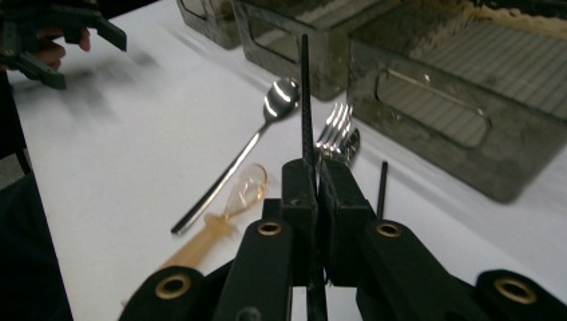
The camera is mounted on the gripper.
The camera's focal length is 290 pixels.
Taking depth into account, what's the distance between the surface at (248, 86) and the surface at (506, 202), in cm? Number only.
26.1

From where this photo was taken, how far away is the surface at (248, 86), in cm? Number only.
33.2

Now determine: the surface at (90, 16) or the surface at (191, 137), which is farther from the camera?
surface at (90, 16)

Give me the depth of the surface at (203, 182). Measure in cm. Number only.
24.7

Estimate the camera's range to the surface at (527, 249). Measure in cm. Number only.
17.8

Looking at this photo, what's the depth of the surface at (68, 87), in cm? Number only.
39.5

